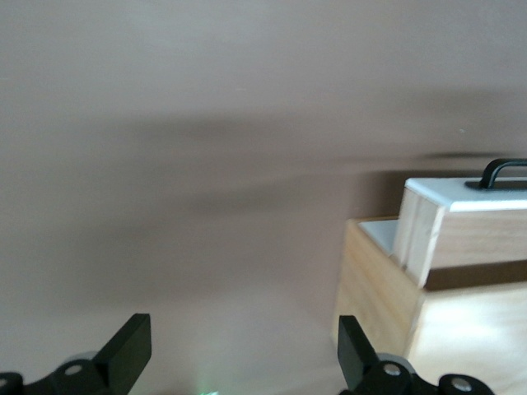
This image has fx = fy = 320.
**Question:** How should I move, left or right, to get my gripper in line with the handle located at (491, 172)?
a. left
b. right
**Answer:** b.

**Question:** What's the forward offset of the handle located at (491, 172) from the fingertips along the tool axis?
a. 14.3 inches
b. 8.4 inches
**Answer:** b.

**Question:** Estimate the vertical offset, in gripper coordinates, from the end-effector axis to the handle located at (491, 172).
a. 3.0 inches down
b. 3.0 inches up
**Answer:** b.

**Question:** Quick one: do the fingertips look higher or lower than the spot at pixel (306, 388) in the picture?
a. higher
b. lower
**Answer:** a.

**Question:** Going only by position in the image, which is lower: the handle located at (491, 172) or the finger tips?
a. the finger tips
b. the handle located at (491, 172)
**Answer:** a.

